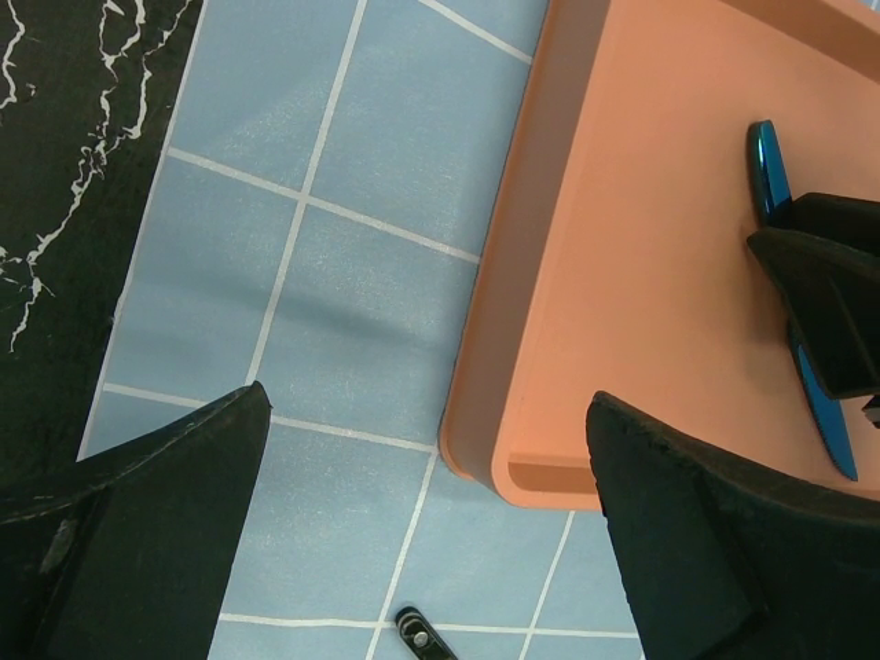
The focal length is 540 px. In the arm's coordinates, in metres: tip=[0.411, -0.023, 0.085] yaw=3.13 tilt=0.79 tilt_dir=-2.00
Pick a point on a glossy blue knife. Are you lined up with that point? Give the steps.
Glossy blue knife: pixel (772, 193)
Spot straight below the gripper: (362, 356)
Error right in the picture ≈ 0.185 m
Error up in the picture ≈ 0.066 m
Picture right, in the arm's axes = (cos(yaw), sin(yaw)) = (cos(3.13), sin(3.13)) = (-1.000, 0.012)
Picture up, in the arm's axes = (-sin(yaw), cos(yaw)) = (-0.012, -1.000)
Move = error right × picture right + error up × picture up = 0.185 × (-1.000, 0.012) + 0.066 × (-0.012, -1.000) = (-0.186, -0.064) m
Goal = tip + move = (0.411, -0.023) + (-0.186, -0.064) = (0.225, -0.087) m
Length of the move = √((-0.186)² + (-0.064)²) = 0.197 m
Lined up (within 0.02 m)? 0.197 ≥ 0.02, so no
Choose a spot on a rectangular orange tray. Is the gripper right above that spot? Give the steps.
Rectangular orange tray: pixel (622, 285)
Spot straight below the gripper: (362, 356)
Error right in the picture ≈ 0.110 m
Error up in the picture ≈ 0.026 m
Picture right, in the arm's axes = (cos(yaw), sin(yaw)) = (cos(3.13), sin(3.13)) = (-1.000, 0.012)
Picture up, in the arm's axes = (-sin(yaw), cos(yaw)) = (-0.012, -1.000)
Move = error right × picture right + error up × picture up = 0.110 × (-1.000, 0.012) + 0.026 × (-0.012, -1.000) = (-0.110, -0.025) m
Goal = tip + move = (0.411, -0.023) + (-0.110, -0.025) = (0.301, -0.048) m
Length of the move = √((-0.110)² + (-0.025)²) = 0.113 m
Lined up (within 0.02 m)? 0.113 ≥ 0.02, so no
